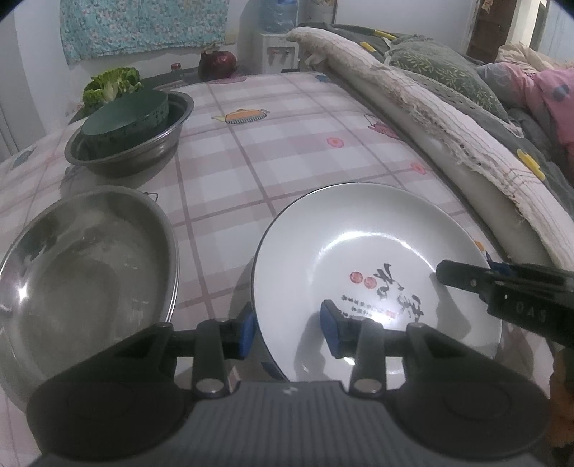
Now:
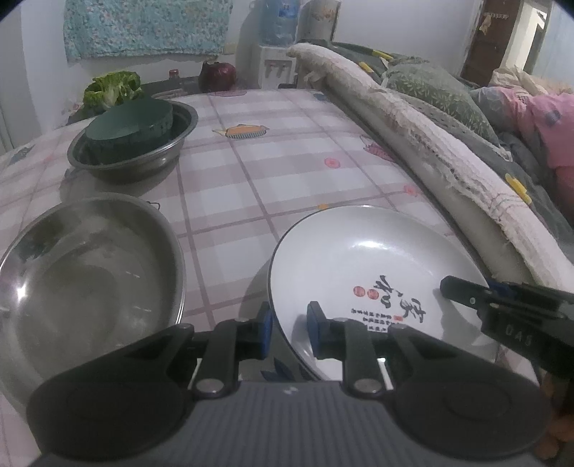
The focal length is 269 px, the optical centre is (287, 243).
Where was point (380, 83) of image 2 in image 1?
[383, 61]
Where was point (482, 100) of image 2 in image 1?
[488, 75]
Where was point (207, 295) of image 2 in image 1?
[206, 284]
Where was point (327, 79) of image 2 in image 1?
[329, 60]
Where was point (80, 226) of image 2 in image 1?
[78, 221]
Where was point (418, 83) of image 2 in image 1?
[422, 59]
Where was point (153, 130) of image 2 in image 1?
[147, 121]
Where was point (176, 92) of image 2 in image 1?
[176, 84]
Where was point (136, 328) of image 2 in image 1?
[134, 320]
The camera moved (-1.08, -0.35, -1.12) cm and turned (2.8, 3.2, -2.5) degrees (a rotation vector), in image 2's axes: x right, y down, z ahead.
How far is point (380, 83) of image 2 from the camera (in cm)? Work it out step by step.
In image 1: (383, 61)
Lens distortion: too large to triangulate
Estimated depth ≈ 49.7 cm
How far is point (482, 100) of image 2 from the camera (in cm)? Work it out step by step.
In image 1: (488, 75)
Lens distortion: too large to triangulate
Estimated depth ≈ 50.7 cm
